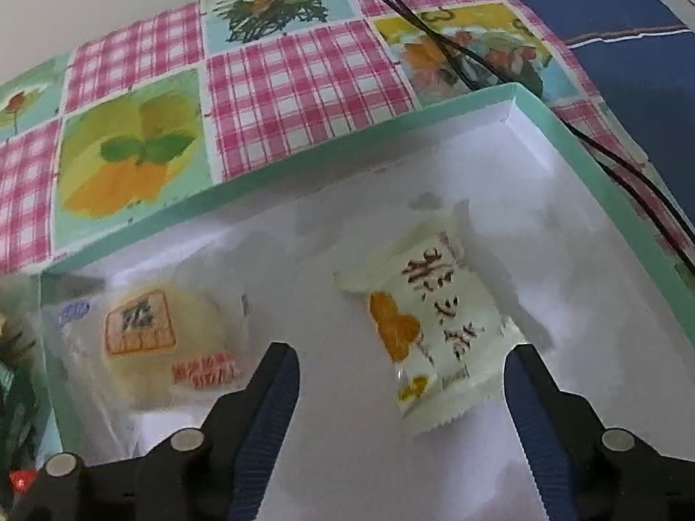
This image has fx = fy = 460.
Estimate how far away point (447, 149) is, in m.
0.26
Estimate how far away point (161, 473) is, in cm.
6.3
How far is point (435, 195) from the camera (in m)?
0.25
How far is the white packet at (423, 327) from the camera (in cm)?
20.4
